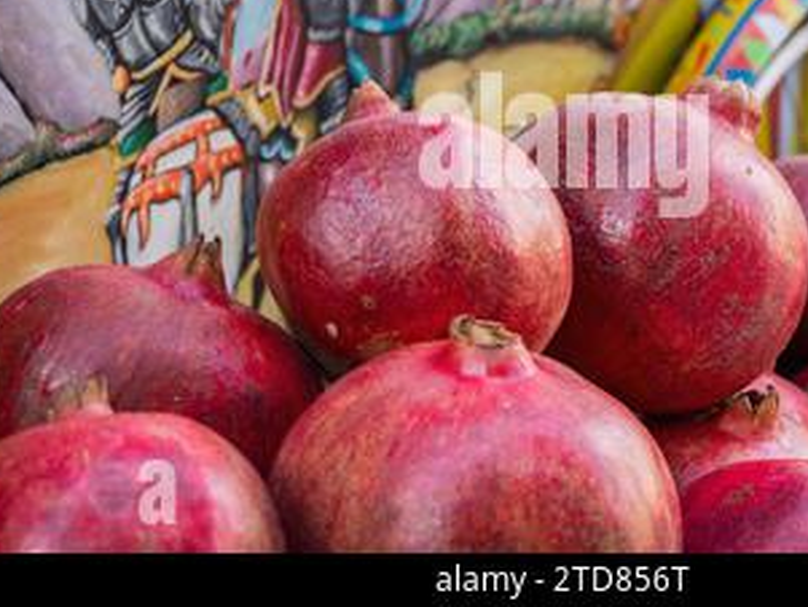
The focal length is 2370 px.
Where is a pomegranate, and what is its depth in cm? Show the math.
Pixel: (471, 460)
Endpoints: (283, 449), (664, 465)
Apparent span = √((664 - 283)² + (465 - 449)²) = 381 px
Real span ≈ 9.6 cm
Depth = focal length × real span / apparent span = 2370 × 9.6 / 381 = 59.7 cm
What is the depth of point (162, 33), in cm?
84.6
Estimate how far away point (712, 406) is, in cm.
71.8
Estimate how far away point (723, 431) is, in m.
0.71
